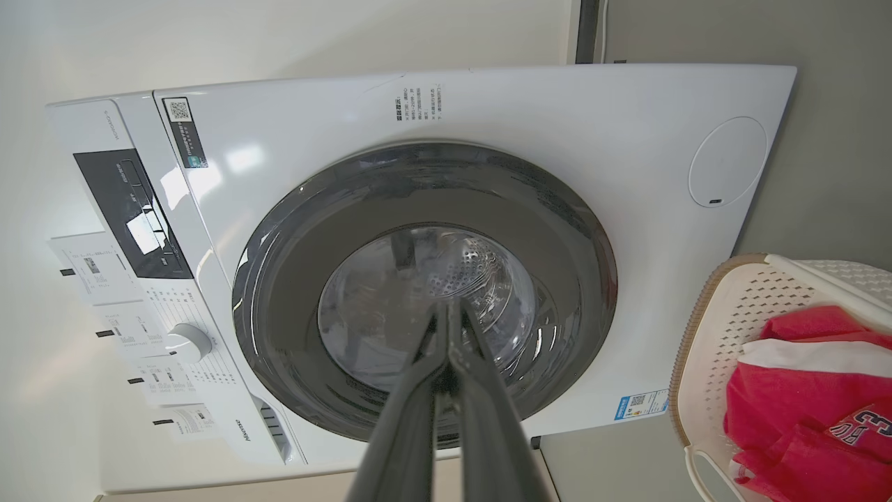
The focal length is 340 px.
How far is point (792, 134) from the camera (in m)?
0.375
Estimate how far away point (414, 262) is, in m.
0.435
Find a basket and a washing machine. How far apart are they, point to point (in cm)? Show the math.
Basket: pixel (760, 286), depth ≈ 35.9 cm
Washing machine: pixel (317, 203), depth ≈ 33.7 cm
Offset in the image plane ≈ 47.2 cm
Depth offset = 35.9 - 33.7 = 2.2 cm
Distance = sqrt(offset in the image plane^2 + depth offset^2) = sqrt(47.2^2 + 2.2^2) = 47.3 cm
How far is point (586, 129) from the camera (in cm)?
35.1
